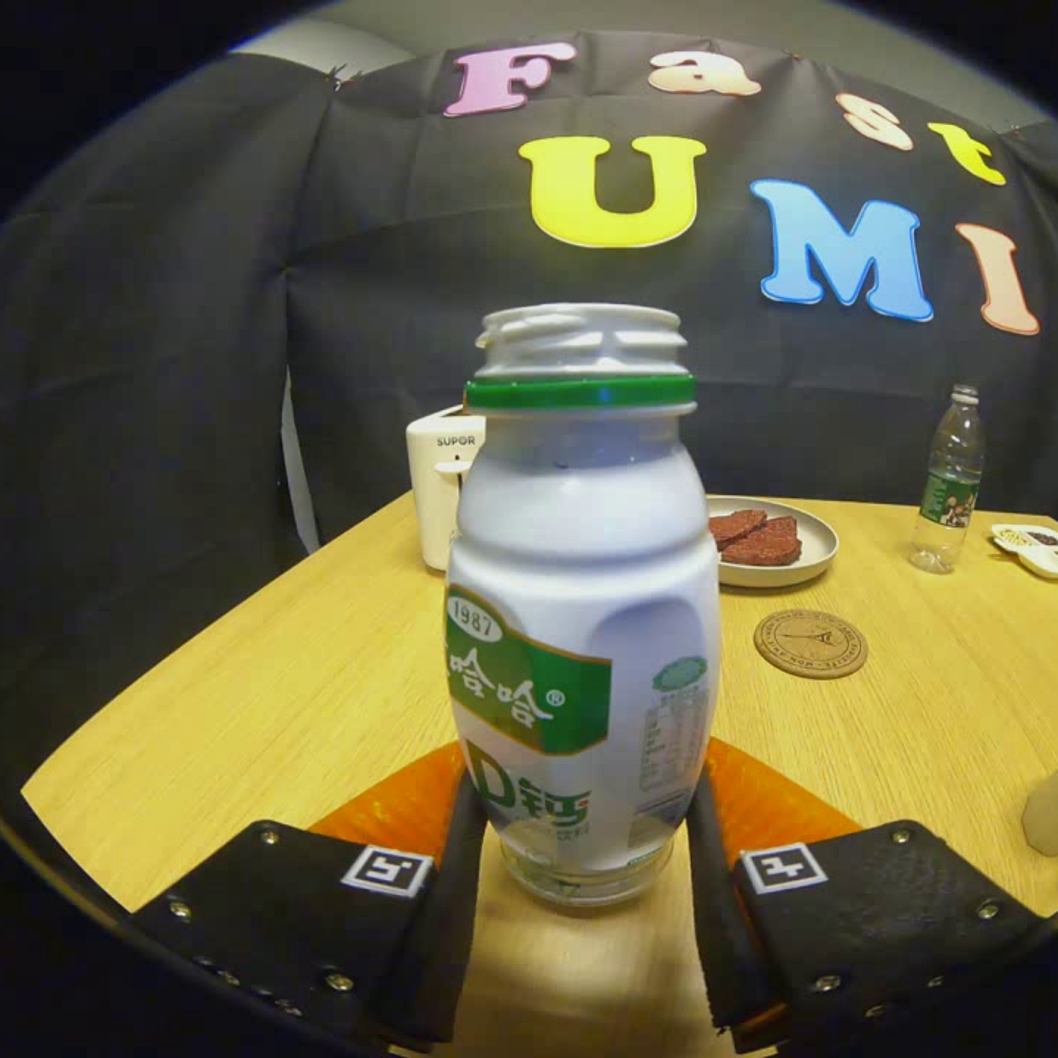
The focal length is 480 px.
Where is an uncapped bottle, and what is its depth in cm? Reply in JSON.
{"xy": [581, 603], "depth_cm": 7.1}
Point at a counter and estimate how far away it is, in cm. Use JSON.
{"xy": [963, 706], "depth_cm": 23.4}
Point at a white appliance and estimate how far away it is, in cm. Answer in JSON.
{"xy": [441, 485], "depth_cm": 38.4}
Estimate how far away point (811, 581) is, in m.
0.422
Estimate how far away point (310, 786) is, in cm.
19.5
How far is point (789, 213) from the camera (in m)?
0.540
